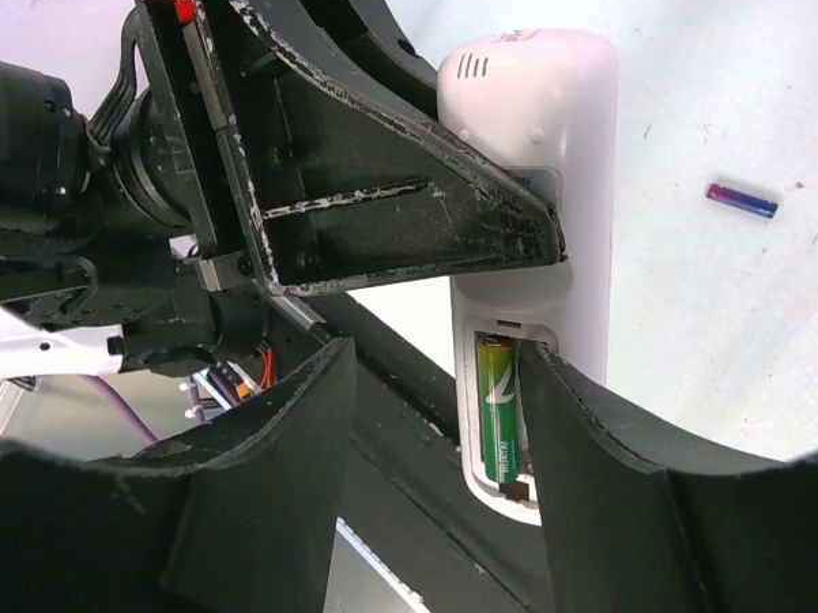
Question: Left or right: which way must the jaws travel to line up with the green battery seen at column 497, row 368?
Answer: right

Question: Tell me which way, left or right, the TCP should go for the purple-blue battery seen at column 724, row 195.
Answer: right

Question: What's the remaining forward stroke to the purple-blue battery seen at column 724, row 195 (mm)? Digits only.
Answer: 192

